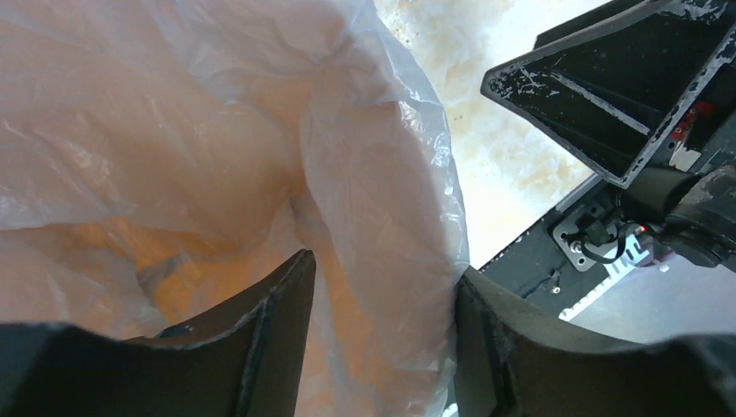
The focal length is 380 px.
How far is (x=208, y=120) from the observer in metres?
0.233

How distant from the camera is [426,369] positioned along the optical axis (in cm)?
12.1

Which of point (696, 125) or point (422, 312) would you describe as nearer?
point (422, 312)

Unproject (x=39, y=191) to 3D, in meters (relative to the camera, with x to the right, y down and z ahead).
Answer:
(-0.181, -0.009, 0.210)

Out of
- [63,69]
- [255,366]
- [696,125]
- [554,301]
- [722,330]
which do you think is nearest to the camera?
[255,366]

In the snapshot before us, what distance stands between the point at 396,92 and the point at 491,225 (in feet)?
1.013

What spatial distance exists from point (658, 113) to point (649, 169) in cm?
27.9

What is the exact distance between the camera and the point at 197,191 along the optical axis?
0.846ft

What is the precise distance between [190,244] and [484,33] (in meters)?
0.297

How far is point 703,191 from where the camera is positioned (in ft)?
0.939

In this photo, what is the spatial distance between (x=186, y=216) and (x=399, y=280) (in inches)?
7.97

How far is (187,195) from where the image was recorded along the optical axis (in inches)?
10.14

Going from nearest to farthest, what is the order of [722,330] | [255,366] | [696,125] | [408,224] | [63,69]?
[255,366] < [408,224] < [696,125] < [63,69] < [722,330]

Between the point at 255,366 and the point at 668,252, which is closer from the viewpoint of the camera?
the point at 255,366

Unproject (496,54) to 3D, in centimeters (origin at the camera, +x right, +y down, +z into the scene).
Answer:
(11.4, -13.6, 33.3)

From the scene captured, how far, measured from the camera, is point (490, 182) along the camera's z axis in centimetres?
36.9

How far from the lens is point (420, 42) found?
321 mm

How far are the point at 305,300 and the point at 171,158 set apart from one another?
0.160 meters

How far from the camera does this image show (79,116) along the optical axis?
215 mm

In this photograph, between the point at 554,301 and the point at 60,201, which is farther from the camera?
the point at 554,301

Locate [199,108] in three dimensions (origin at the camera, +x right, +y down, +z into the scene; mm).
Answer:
(-101, -60, 228)

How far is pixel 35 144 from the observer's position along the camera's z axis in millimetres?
208

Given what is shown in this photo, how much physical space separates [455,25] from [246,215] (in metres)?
0.233
